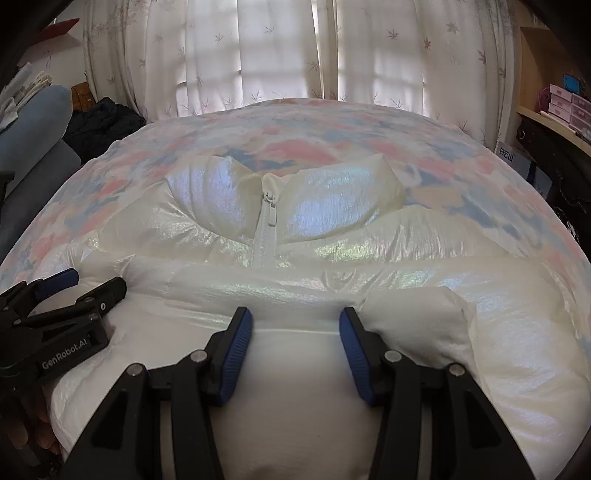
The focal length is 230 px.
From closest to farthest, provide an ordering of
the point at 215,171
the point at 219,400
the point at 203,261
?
the point at 219,400, the point at 203,261, the point at 215,171

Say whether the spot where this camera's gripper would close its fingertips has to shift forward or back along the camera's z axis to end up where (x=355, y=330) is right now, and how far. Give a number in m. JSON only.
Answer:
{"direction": "back", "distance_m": 0.038}

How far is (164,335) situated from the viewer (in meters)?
0.12

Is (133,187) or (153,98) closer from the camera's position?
(133,187)

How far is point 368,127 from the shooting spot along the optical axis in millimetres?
486

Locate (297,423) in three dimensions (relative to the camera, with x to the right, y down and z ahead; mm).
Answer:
(0, 71, 76)

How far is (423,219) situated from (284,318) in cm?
14.8

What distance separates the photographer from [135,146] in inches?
21.64

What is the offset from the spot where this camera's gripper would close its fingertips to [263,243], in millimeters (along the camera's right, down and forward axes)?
(-27, -45, 45)

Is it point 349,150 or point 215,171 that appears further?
point 349,150

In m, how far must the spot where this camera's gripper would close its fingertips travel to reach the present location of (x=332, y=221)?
0.09

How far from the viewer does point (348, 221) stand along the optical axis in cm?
18.0

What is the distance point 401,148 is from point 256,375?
46.0 cm

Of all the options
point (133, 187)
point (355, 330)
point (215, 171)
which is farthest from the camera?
point (133, 187)

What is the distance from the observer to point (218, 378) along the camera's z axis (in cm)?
6.6

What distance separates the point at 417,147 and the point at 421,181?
0.18 m

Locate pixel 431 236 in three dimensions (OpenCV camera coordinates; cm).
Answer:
(11.4, -1.5, 16.7)

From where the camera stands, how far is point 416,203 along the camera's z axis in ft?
0.84

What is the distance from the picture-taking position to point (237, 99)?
0.92 m

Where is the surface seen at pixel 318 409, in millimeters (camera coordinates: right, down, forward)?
(9, 67, 81)

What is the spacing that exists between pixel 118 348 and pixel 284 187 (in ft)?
0.63

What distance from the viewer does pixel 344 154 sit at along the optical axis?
0.35 metres

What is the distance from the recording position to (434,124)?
0.60 metres

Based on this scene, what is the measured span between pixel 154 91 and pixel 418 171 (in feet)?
4.20

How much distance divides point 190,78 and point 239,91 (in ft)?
0.96

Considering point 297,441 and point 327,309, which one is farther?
point 327,309

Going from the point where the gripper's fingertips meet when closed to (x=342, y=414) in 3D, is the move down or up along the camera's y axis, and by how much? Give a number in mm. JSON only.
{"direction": "down", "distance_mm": 33}
